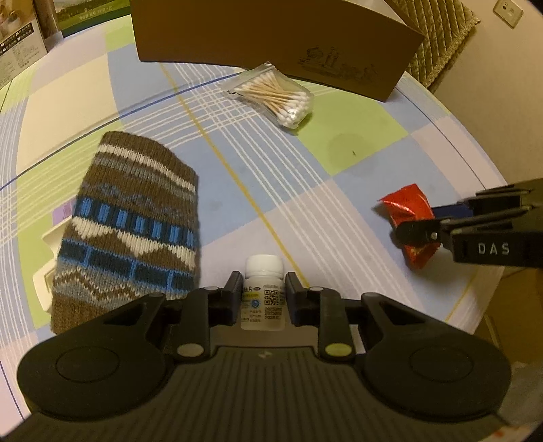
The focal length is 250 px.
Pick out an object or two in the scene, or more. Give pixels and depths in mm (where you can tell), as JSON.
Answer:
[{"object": "white tray", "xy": [42, 284]}, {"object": "small white bottle", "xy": [263, 296], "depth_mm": 137}, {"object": "knitted sock", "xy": [132, 224], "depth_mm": 138}]

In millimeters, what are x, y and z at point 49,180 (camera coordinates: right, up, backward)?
(-215, 36, -182)

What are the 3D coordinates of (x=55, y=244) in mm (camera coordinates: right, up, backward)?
(-145, -20, -130)

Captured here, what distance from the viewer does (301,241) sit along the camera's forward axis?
0.190 meters

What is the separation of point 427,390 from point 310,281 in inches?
5.48

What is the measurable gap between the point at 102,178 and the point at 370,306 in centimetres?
16.0

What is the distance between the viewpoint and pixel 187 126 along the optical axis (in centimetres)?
22.8

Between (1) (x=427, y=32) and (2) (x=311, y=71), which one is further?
(1) (x=427, y=32)

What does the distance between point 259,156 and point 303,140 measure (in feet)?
0.160

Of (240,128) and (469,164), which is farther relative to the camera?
(469,164)

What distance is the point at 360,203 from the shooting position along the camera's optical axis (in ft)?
0.696

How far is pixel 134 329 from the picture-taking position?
0.211 ft

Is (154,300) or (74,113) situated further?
(74,113)

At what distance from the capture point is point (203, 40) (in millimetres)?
239

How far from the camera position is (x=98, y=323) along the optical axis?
6.2cm

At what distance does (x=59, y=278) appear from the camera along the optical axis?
0.105 metres

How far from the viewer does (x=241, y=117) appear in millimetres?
240

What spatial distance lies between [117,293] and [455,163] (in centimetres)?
38.0
